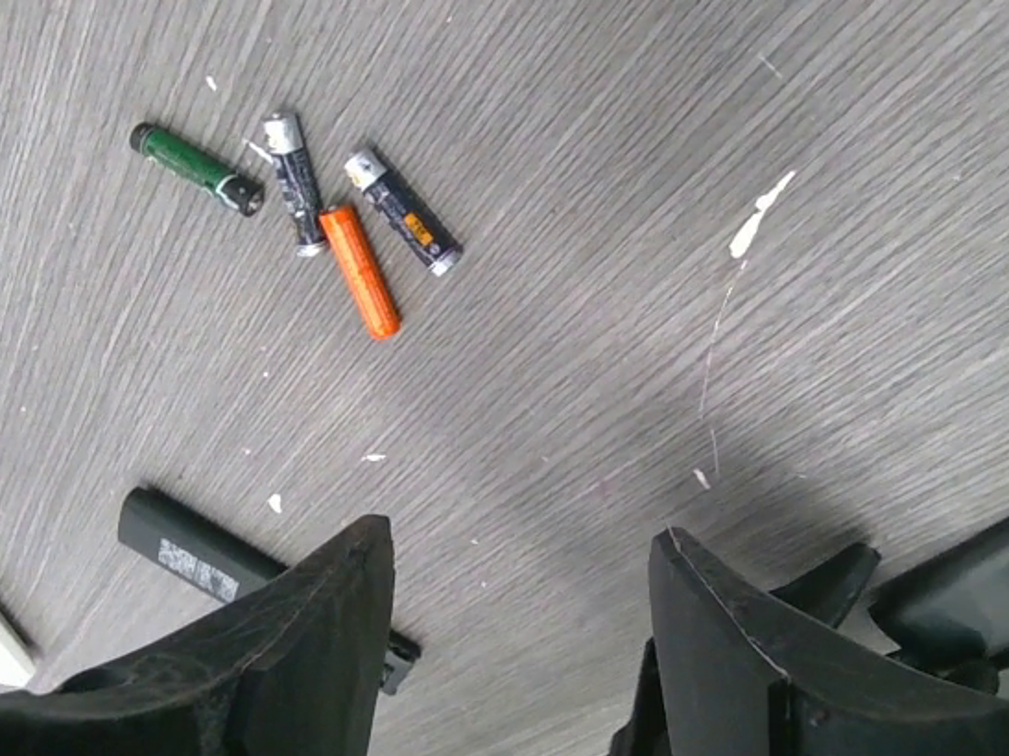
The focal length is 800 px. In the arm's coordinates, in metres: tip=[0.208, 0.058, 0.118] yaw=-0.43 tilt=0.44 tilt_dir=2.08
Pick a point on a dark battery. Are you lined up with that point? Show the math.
Dark battery: pixel (391, 198)
Going straight down, the gripper lands at: (657, 299)
Gap right in the image: about -0.078 m
Gap up in the image: about 0.024 m
Image right, in the arm's axes = (cos(yaw), sin(yaw)) = (cos(-0.43), sin(-0.43)) = (0.909, -0.417)
Image up, in the arm's axes = (-sin(yaw), cos(yaw)) = (0.417, 0.909)
Move = gap right * image right + gap up * image up = -0.078 * (0.909, -0.417) + 0.024 * (0.417, 0.909) = (-0.061, 0.054) m
Target = tip + move = (0.208, 0.058) + (-0.061, 0.054) = (0.147, 0.112) m
Length of the move = sqrt((-0.061)^2 + 0.054^2) = 0.081 m
Lined up (within 0.02 m)? 0.081 >= 0.02, so no
